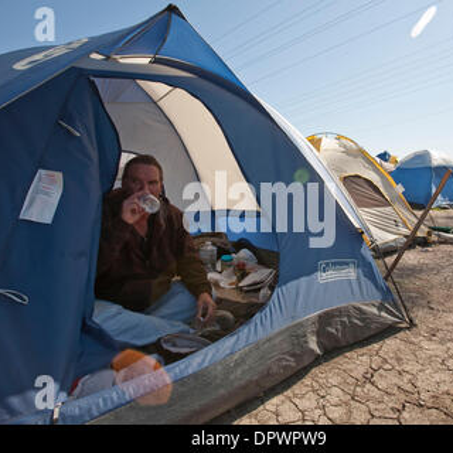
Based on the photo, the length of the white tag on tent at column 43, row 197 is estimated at 0.2 meters.
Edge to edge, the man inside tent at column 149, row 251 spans 0.6 meters.
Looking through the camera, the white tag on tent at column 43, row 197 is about 1.6 meters away.
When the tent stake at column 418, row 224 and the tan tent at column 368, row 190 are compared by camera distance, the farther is the tan tent.
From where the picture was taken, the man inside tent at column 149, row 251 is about 2.1 meters away.
